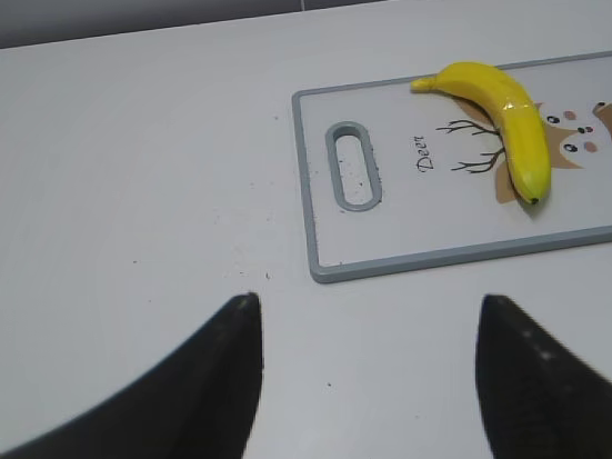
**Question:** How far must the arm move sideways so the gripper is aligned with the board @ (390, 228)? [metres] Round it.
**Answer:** Close to 0.02 m to the right.

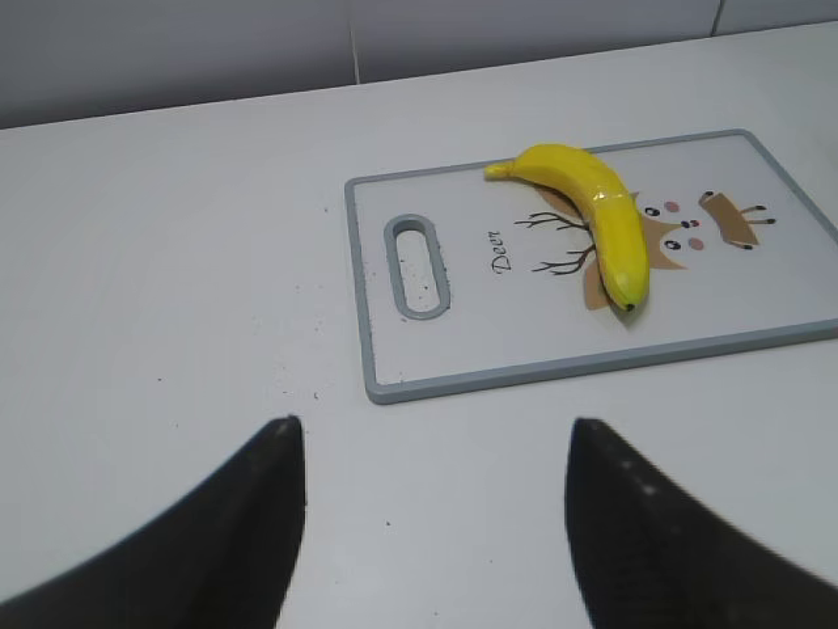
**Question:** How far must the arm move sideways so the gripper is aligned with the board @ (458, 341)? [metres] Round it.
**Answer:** Close to 0.02 m to the right.

